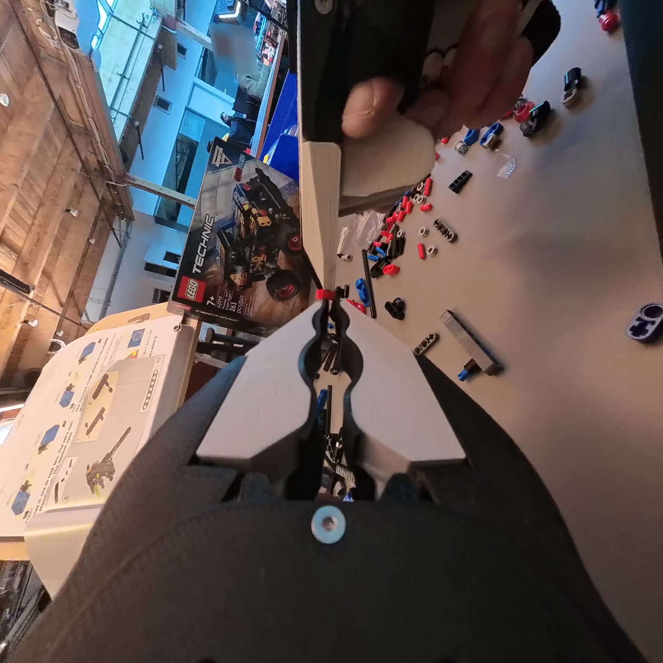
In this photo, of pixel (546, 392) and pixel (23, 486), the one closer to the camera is pixel (546, 392).
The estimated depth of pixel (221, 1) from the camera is 2.192 m.
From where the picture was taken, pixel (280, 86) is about 2.348 m away.
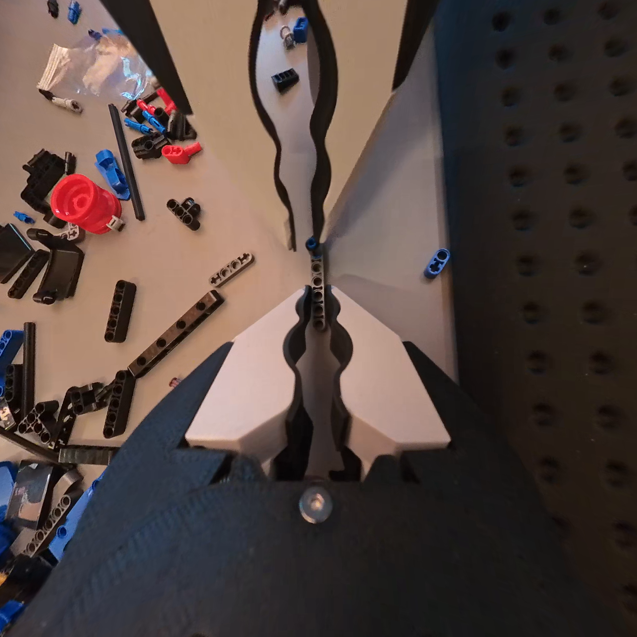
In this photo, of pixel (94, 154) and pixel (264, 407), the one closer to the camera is pixel (264, 407).
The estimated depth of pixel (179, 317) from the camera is 0.167 m.
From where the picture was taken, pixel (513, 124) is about 0.131 m away.
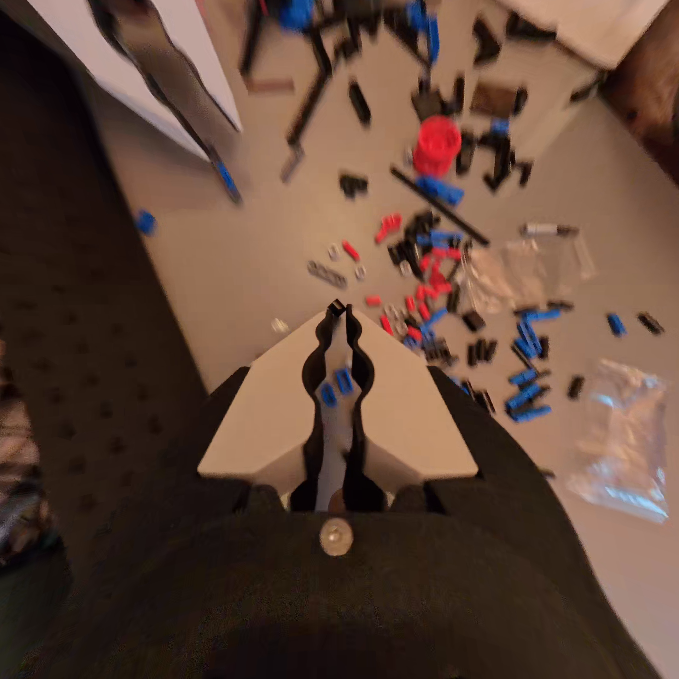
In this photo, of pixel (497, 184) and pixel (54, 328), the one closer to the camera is pixel (54, 328).
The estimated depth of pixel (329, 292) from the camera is 0.205 m.
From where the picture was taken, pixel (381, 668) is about 0.037 m away.
